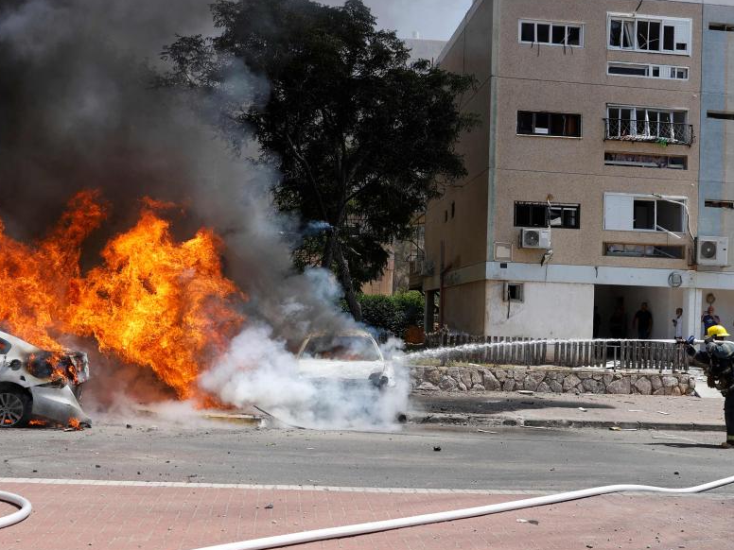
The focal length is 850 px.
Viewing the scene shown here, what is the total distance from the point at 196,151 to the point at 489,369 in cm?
770

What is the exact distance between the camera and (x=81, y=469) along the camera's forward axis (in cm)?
789

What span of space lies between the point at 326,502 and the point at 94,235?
31.4 feet

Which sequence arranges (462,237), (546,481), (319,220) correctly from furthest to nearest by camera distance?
(462,237)
(319,220)
(546,481)

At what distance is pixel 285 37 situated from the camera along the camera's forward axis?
2137cm

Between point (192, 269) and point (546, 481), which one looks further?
point (192, 269)

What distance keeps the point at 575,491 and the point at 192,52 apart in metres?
13.4

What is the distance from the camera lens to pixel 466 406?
604 inches

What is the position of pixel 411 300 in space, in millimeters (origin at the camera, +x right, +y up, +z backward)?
(2208, -1290, -41980)

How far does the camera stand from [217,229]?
49.9ft

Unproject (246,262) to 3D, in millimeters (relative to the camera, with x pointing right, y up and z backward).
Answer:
(-2147, 225, -15100)

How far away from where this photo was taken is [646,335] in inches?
1081

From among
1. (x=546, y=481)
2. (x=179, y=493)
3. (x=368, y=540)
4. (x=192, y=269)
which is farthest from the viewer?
(x=192, y=269)

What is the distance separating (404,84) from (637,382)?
1015 centimetres

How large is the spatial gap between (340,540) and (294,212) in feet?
60.7

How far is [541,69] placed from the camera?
88.7ft

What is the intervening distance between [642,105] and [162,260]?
62.0 feet

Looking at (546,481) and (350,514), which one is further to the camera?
(546,481)

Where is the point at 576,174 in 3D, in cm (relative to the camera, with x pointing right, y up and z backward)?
(661, 317, -2714)

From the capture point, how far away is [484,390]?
18.2 meters

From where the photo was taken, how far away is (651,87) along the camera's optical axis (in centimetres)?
2762

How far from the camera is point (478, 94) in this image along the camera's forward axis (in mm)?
28240

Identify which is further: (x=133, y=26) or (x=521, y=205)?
(x=521, y=205)
